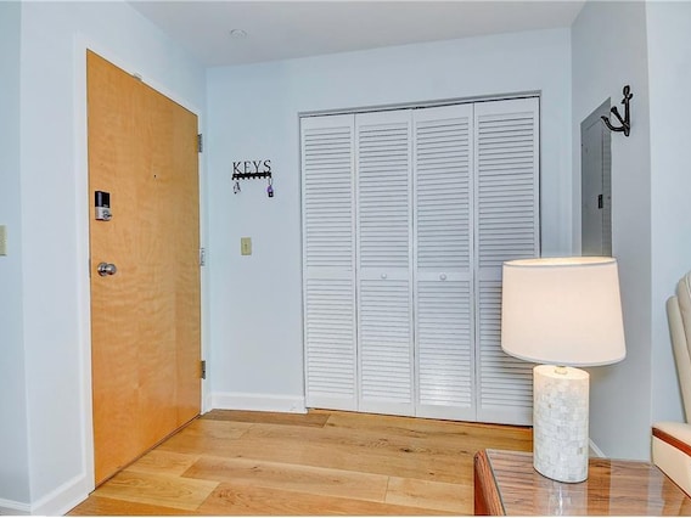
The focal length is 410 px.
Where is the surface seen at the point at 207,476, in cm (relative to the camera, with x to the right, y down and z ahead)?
(-63, 100, 187)

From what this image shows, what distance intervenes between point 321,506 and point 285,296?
126 cm

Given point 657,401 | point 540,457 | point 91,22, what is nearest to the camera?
point 540,457

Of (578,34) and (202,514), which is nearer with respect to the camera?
(202,514)

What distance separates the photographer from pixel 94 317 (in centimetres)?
177

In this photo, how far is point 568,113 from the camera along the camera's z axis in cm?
223

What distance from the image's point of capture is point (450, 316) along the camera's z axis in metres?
2.41

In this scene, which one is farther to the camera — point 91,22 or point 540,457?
point 91,22

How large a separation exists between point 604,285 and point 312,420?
194cm

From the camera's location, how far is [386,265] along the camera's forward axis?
8.16ft

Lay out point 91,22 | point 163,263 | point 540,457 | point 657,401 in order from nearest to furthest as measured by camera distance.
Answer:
point 540,457
point 657,401
point 91,22
point 163,263

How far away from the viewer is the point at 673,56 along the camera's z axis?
140 cm

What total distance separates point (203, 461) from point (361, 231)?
150cm

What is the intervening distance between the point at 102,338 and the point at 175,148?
44.4 inches

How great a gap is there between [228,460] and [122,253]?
3.72ft

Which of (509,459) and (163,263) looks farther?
(163,263)

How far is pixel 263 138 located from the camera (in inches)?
103

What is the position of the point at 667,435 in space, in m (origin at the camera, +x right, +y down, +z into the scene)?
(0.91, 0.50, 1.14)

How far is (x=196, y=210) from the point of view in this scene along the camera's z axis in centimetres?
255

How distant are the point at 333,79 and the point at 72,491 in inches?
96.2

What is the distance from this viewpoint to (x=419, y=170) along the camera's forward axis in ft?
7.96

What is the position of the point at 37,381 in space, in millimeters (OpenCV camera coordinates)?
(-1154, 458, 1527)

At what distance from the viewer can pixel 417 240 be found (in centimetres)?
244
